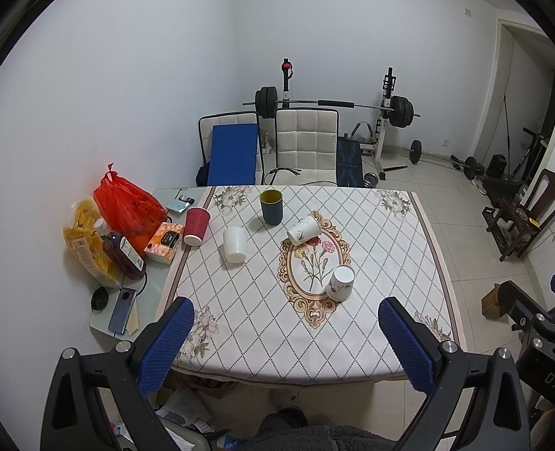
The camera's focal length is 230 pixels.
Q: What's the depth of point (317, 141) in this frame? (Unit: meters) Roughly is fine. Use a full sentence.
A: The distance between the lens and point (317, 141) is 1.39 m.
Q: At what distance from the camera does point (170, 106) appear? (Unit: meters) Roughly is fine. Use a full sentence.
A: Along the camera's viewing axis, point (170, 106) is 0.96 m out.
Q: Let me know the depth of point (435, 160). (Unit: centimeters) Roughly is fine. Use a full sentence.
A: Point (435, 160) appears at a camera distance of 246 cm.
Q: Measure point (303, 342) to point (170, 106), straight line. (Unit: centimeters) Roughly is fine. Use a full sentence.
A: The vector from point (303, 342) to point (170, 106) has a length of 118 cm.
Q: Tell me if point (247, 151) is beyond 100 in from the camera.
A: No.
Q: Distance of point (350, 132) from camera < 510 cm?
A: Yes.
